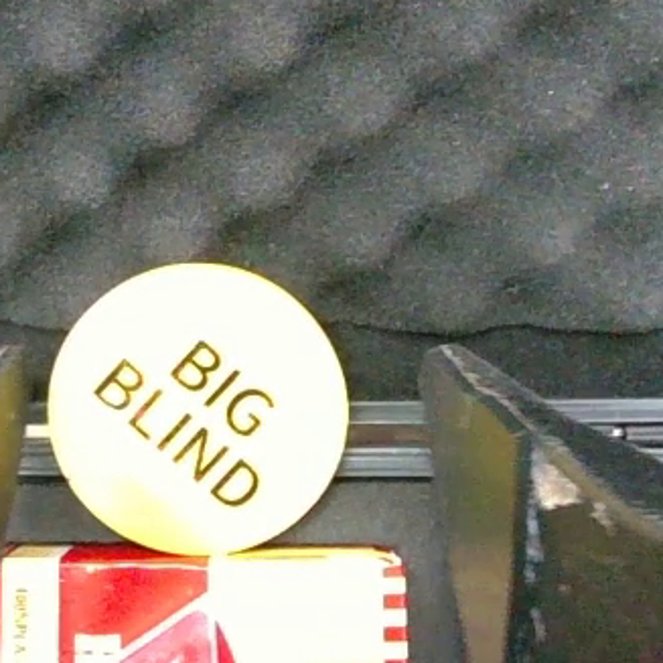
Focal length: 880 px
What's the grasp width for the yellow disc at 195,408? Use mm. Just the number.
49

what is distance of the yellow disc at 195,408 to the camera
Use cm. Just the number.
14

